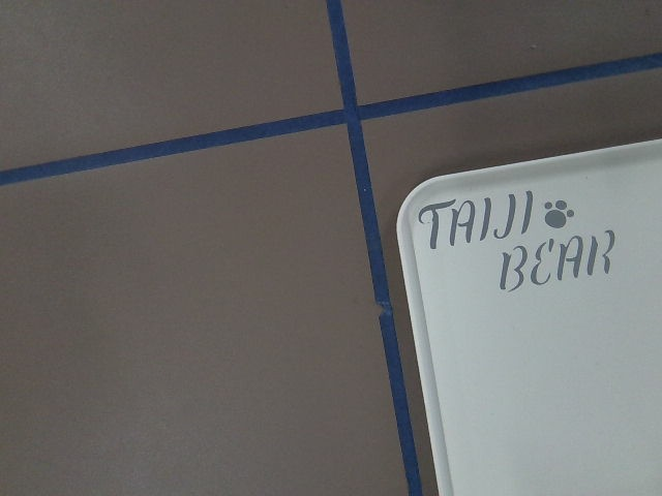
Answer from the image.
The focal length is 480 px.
<question>Distance from the surface at (145, 66) to the surface at (118, 306), in inches? Digits only.</question>
<answer>6.7</answer>
<question>Depth estimate for the surface at (145, 66), please. Give it in inches. Digits only.</question>
<answer>13.1</answer>
<question>Report the depth value at the surface at (56, 377). Give it in inches. Digits only.</question>
<answer>13.7</answer>
<question>Please determine how far apart the surface at (432, 136) and the surface at (56, 377) are. Give it in inches. Digits only.</question>
<answer>12.6</answer>
<question>From where this photo was taken, how far away is the surface at (432, 136), in inches? Digits only.</question>
<answer>12.9</answer>
<question>What's the z-distance of the surface at (268, 199) from the camera, in inches? Digits only.</question>
<answer>13.2</answer>
<question>Where along the depth axis is the surface at (468, 394), counting from the camera, in inches? Digits only.</question>
<answer>13.2</answer>
